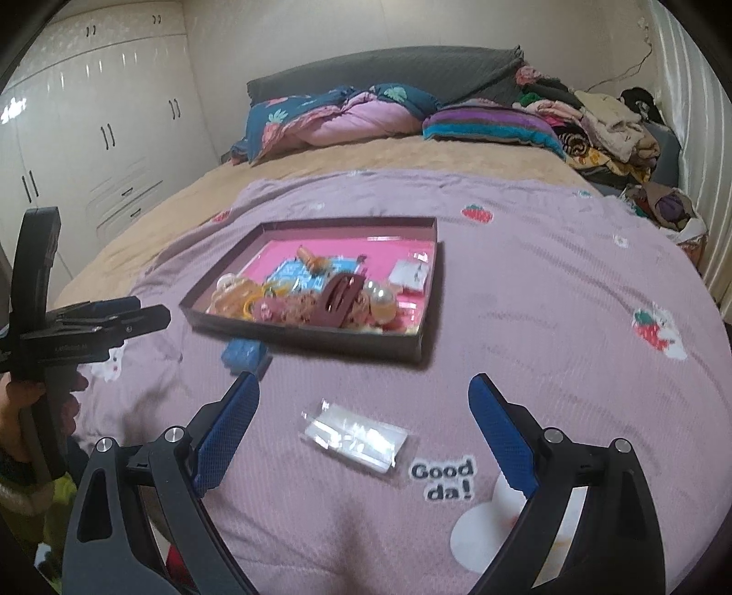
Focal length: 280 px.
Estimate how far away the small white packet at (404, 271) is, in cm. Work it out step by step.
True size ≈ 4.2 cm
Opposite edges: (393, 268), (426, 279)
Size in the image = √((426 - 393)² + (279 - 268)²) = 35 px
Depth = focal length · true size / size in the image = 280 · 4.2 / 35 = 33.6 cm
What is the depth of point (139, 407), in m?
0.233
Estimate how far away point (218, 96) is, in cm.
195.0
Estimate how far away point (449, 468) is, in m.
0.168
